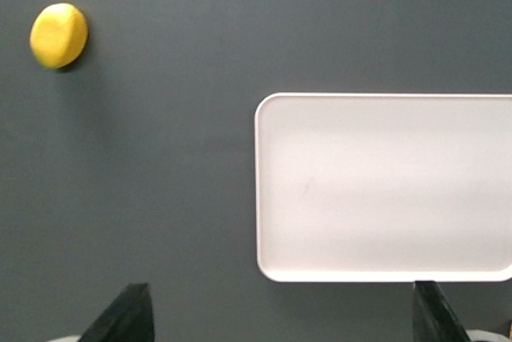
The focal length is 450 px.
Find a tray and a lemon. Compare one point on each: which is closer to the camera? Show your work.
Tray: pixel (396, 186), depth ≈ 61.4 cm
Lemon: pixel (59, 35), depth ≈ 55.3 cm
Depths: 55.3 < 61.4
Closer: lemon
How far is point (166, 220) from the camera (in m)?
0.622
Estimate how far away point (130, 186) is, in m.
0.615
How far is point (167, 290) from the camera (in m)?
0.637
